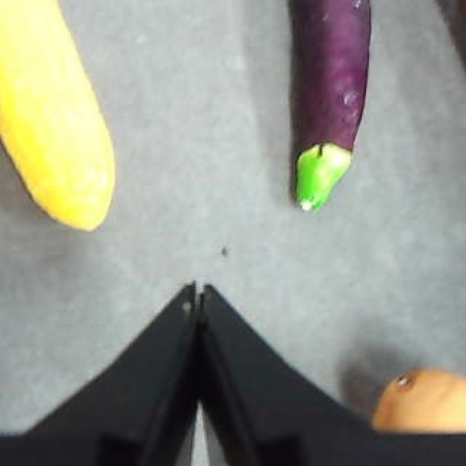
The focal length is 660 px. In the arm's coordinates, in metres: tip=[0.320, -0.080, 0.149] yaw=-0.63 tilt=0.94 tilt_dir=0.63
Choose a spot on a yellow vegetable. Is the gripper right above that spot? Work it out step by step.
Yellow vegetable: at (25, 70)
Going straight down, the gripper lands at: (56, 418)
Error right in the image ≈ -0.034 m
Error up in the image ≈ 0.120 m
Image right, in the arm's axes = (cos(yaw), sin(yaw)) = (cos(-0.63), sin(-0.63)) = (0.808, -0.589)
Image up, in the arm's axes = (-sin(yaw), cos(yaw)) = (0.589, 0.808)
Move = error right × image right + error up × image up = -0.034 × (0.808, -0.589) + 0.120 × (0.589, 0.808) = (0.043, 0.117) m
New position = tip + move = (0.320, -0.080) + (0.043, 0.117) = (0.363, 0.037) m
Length of the move = √(0.043² + 0.117²) = 0.125 m
Lined up (within 0.02 m)? 0.125 ≥ 0.02, so no
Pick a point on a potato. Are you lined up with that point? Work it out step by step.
Potato: at (443, 403)
Going straight down, the gripper lands at: (56, 418)
Error right in the image ≈ 0.139 m
Error up in the image ≈ 0.007 m
Image right, in the arm's axes = (cos(yaw), sin(yaw)) = (cos(-0.63), sin(-0.63)) = (0.808, -0.589)
Image up, in the arm's axes = (-sin(yaw), cos(yaw)) = (0.589, 0.808)
Move = error right × image right + error up × image up = 0.139 × (0.808, -0.589) + 0.007 × (0.589, 0.808) = (0.116, -0.076) m
New position = tip + move = (0.320, -0.080) + (0.116, -0.076) = (0.436, -0.156) m
Length of the move = √(0.116² + (-0.076)²) = 0.139 m
Lined up (within 0.02 m)? 0.139 ≥ 0.02, so no
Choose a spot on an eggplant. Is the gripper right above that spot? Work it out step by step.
Eggplant: at (329, 61)
Going straight down, the gripper lands at: (56, 418)
Error right in the image ≈ 0.112 m
Error up in the image ≈ 0.172 m
Image right, in the arm's axes = (cos(yaw), sin(yaw)) = (cos(-0.63), sin(-0.63)) = (0.808, -0.589)
Image up, in the arm's axes = (-sin(yaw), cos(yaw)) = (0.589, 0.808)
Move = error right × image right + error up × image up = 0.112 × (0.808, -0.589) + 0.172 × (0.589, 0.808) = (0.192, 0.073) m
New position = tip + move = (0.320, -0.080) + (0.192, 0.073) = (0.512, -0.007) m
Length of the move = √(0.192² + 0.073²) = 0.205 m
Lined up (within 0.02 m)? 0.205 ≥ 0.02, so no
